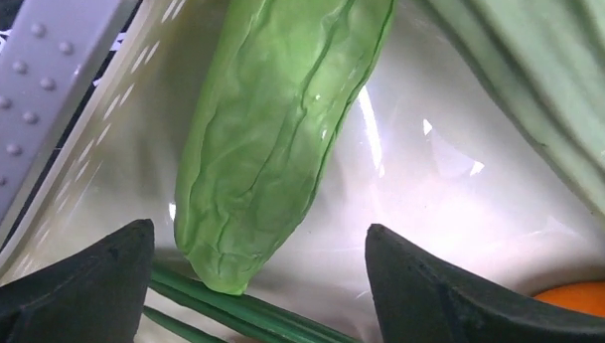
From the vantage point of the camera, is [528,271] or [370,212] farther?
[528,271]

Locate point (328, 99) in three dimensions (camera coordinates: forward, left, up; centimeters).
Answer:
(11.4, -0.6, 1.9)

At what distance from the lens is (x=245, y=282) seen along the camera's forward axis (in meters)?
0.14

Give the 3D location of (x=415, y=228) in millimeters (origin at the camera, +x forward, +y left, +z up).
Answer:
(179, -46, -23)

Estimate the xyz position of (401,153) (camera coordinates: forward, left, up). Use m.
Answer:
(0.164, -0.036, 0.007)

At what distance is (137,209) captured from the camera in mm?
159

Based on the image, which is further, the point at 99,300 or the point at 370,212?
the point at 370,212

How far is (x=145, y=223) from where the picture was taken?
0.472ft

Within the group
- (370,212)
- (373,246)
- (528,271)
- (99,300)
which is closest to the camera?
(99,300)

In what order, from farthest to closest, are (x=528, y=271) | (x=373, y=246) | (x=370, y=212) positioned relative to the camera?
(x=528, y=271)
(x=370, y=212)
(x=373, y=246)

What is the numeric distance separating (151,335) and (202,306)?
50 mm

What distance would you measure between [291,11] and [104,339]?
94 mm

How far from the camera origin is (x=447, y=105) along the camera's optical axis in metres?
0.16

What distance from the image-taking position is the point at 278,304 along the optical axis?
0.609 ft

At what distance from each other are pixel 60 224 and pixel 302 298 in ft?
0.34

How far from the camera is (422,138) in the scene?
0.16m

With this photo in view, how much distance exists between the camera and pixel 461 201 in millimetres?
177

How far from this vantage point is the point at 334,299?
0.19 meters

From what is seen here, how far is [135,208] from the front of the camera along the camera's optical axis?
0.521 feet

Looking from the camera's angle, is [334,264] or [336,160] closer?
[336,160]

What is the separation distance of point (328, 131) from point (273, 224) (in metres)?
0.03

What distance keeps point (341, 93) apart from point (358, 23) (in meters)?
0.02

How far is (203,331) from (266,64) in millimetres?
114
